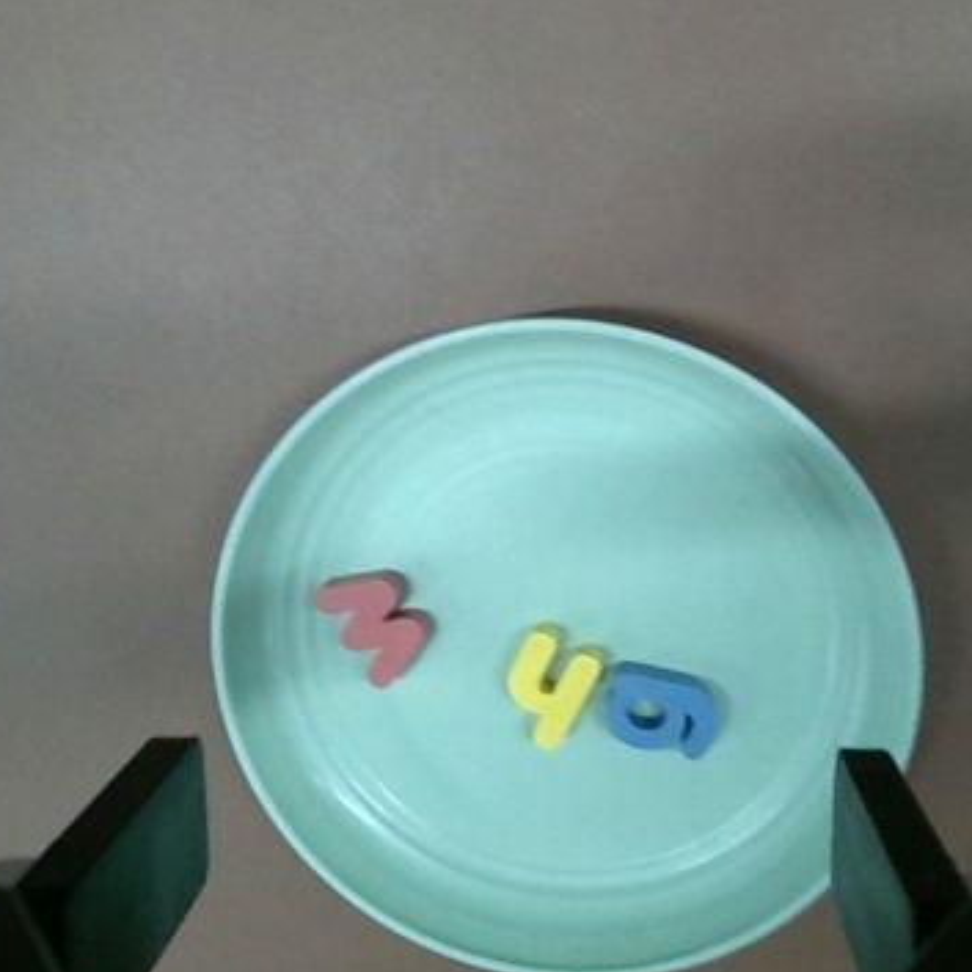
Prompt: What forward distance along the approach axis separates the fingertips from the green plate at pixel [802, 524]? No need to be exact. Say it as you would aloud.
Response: Fourteen centimetres.

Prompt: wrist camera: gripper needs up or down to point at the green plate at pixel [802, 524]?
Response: Up.

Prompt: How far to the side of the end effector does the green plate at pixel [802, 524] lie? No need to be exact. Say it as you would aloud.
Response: Seven centimetres to the right.

